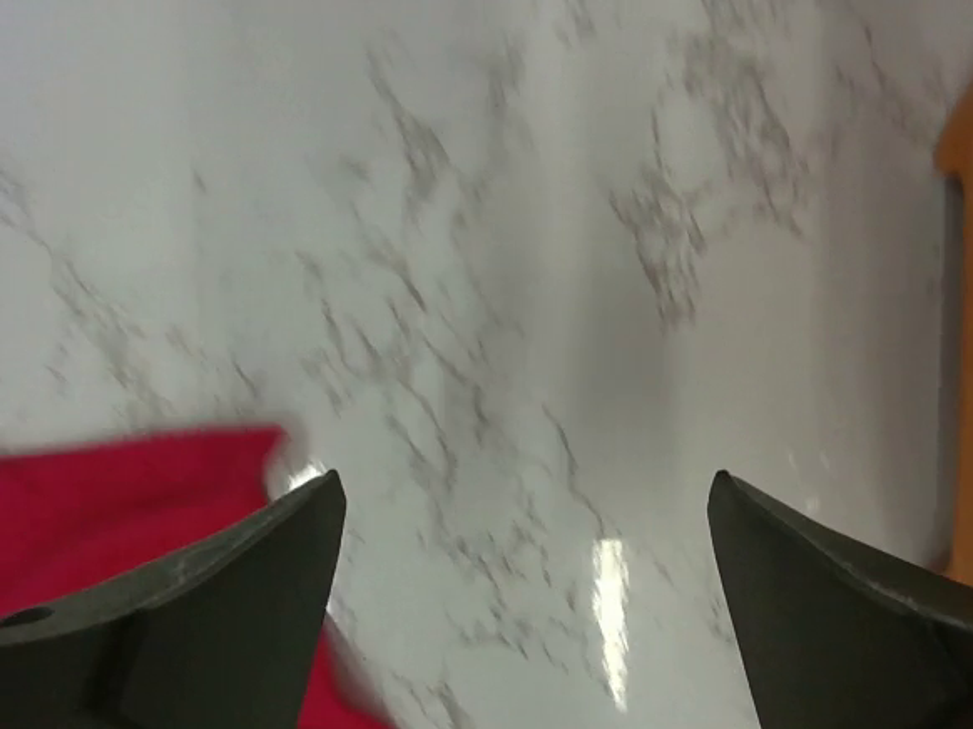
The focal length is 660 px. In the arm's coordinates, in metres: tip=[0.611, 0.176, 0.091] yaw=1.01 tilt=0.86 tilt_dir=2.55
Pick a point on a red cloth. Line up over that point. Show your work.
Red cloth: at (94, 510)
Where the gripper would land: (520, 464)
Gap right in the picture ≈ -0.139 m
Gap up in the picture ≈ -0.013 m
Picture right, in the arm's axes = (cos(yaw), sin(yaw)) = (cos(1.01), sin(1.01)) = (0.532, 0.847)
Picture up, in the arm's axes = (-sin(yaw), cos(yaw)) = (-0.847, 0.532)
Move = gap right × picture right + gap up × picture up = -0.139 × (0.532, 0.847) + (-0.013) × (-0.847, 0.532) = (-0.063, -0.125) m
Goal = tip + move = (0.611, 0.176) + (-0.063, -0.125) = (0.548, 0.051) m
Distance to move = √((-0.063)² + (-0.125)²) = 0.140 m
Lined up already (within 0.02 m)? 0.140 ≥ 0.02, so no
